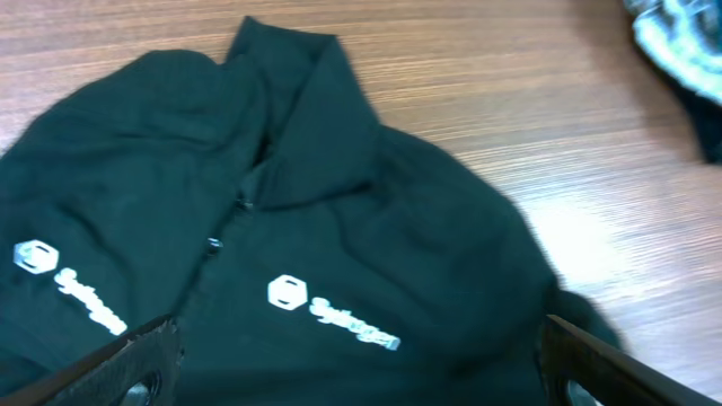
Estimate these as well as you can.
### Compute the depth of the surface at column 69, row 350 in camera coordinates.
It's about 21.0 cm away.

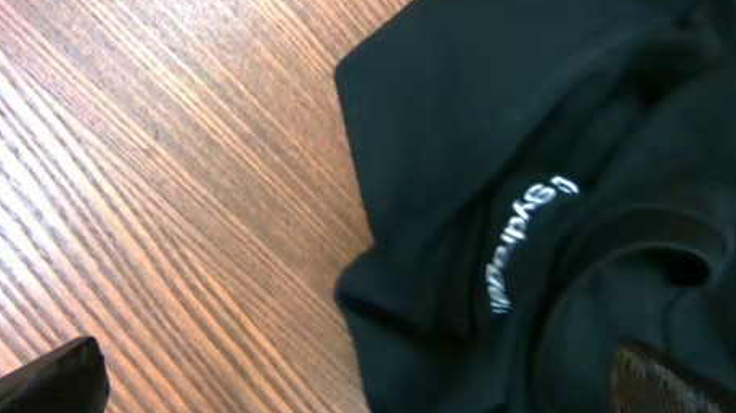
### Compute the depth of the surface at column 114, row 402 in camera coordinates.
It's about 20.4 cm away.

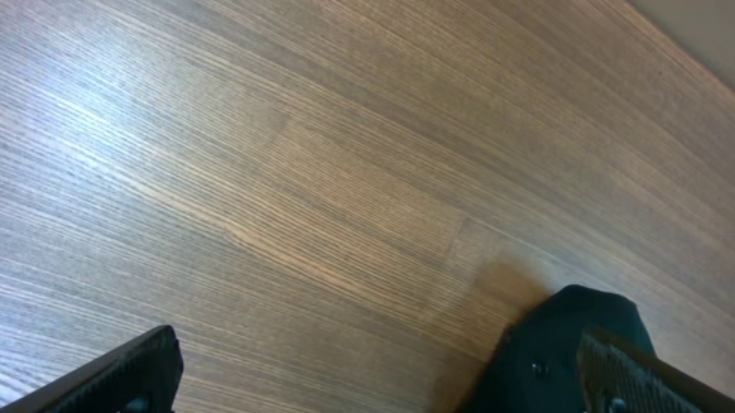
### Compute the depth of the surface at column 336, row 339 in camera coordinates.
It's about 31.0 cm away.

